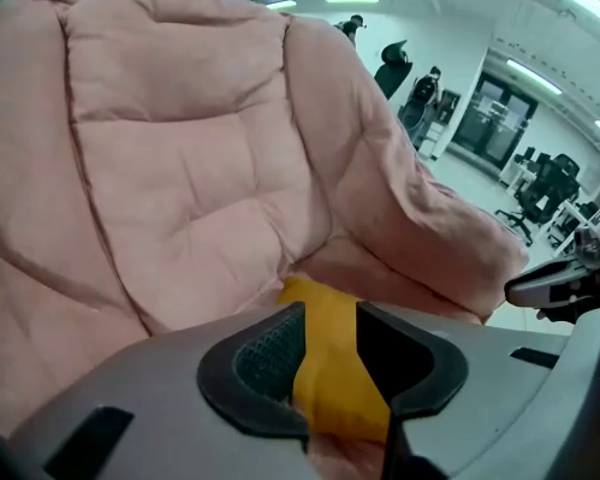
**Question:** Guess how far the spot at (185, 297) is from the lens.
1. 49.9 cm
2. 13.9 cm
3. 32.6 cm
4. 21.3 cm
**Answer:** 4

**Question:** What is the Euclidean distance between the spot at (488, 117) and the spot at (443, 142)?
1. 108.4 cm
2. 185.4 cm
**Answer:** 2

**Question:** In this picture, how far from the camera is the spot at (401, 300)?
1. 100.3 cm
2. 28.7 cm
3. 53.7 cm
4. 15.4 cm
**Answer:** 2

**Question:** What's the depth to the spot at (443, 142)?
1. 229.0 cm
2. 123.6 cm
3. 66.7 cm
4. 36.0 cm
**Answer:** 1

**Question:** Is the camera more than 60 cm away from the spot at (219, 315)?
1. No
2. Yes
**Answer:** 1

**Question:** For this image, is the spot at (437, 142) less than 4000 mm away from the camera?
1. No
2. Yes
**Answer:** 2

